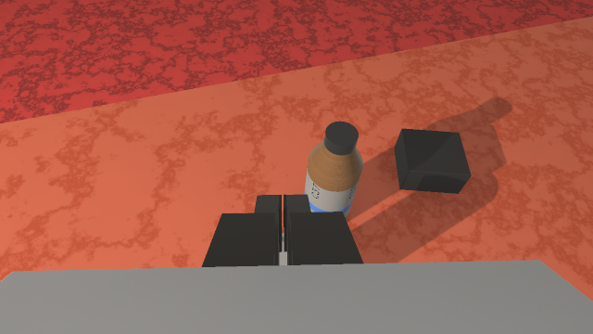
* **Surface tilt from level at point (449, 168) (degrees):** 1
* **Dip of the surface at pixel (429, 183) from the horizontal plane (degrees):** 90
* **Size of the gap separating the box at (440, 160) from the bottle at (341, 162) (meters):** 0.072
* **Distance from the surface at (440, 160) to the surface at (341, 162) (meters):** 0.166
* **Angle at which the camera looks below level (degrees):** 53
